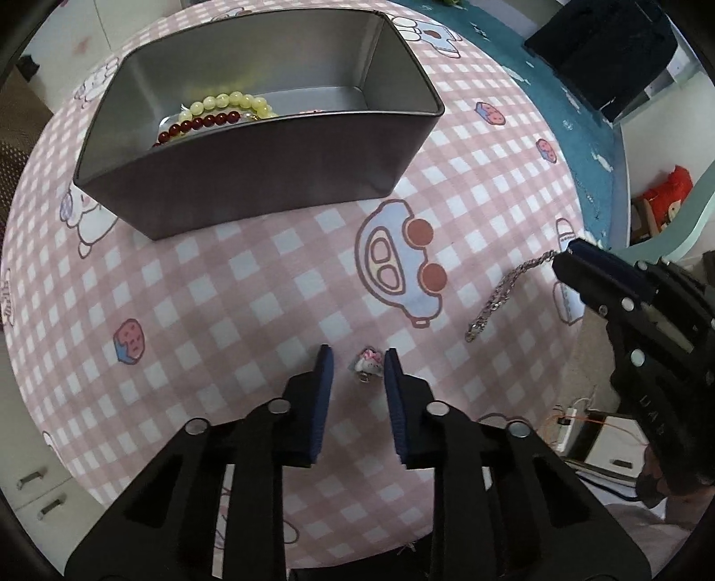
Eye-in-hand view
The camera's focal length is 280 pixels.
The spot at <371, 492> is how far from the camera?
About 11.9 cm.
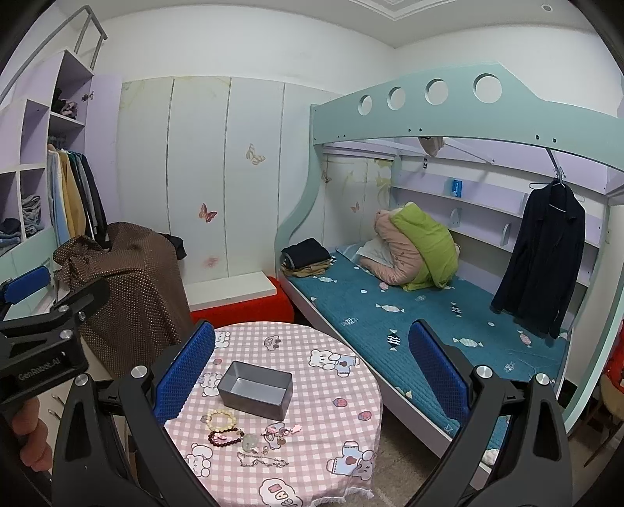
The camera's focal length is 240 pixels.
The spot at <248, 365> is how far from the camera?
About 49.3 cm.
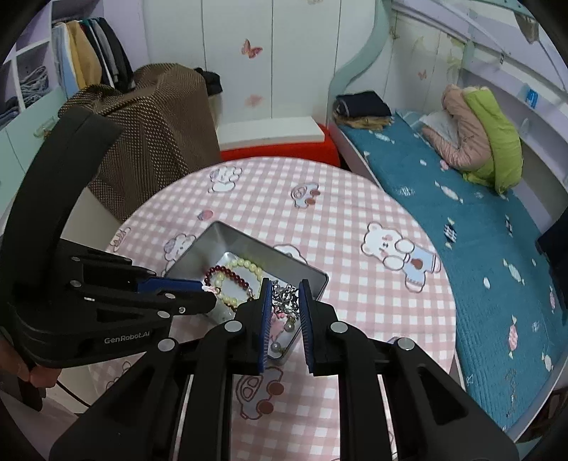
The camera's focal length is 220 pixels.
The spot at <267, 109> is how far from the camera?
About 127.3 cm.
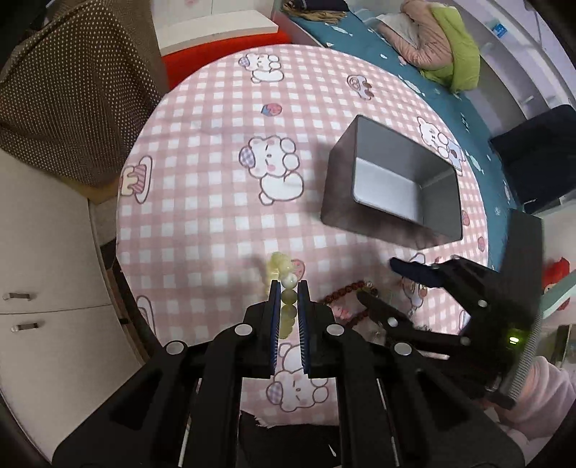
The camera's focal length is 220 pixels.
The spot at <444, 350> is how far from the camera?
About 10.9 cm.
